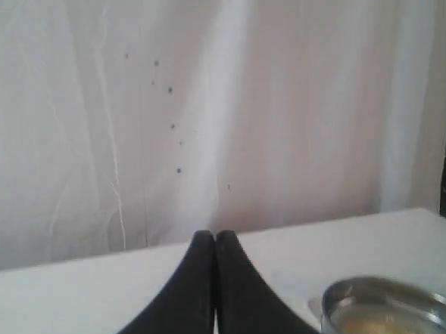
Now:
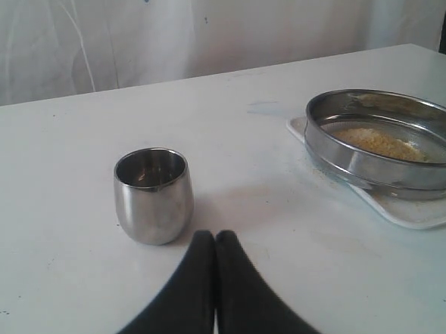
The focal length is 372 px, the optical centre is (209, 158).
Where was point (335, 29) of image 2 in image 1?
[347, 191]
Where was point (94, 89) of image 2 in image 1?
[124, 245]
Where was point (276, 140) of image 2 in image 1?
hidden
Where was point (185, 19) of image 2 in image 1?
[211, 185]
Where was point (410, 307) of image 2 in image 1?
out of view
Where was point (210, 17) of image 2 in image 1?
[233, 183]
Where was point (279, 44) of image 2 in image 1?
[295, 204]
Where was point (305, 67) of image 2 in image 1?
[320, 229]
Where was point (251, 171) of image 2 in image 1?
out of view
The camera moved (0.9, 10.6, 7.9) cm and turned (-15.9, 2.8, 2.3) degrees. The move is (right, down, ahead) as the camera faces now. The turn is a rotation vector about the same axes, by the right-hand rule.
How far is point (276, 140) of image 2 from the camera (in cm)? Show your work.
Same point in image 1: hidden, so can't triangulate
Estimated depth ≈ 52.9 cm
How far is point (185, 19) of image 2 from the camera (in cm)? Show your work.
Same point in image 1: (211, 185)
Lens distortion: small
With the camera's turn undone = (211, 185) rotated by (15.9, -2.8, -2.3) degrees = (192, 81)
Shift in y = 81 − 19 = 62 px
Pixels from centre = 81 − 158 = -77 px
Depth = (focal length × move down − pixels from centre × move ahead) ÷ shift = (372 × 10.6 − (-77) × 7.9) ÷ 62 = (3943.2 − (-608.3)) ÷ 62 = 4551.5 ÷ 62 = 73.4 cm
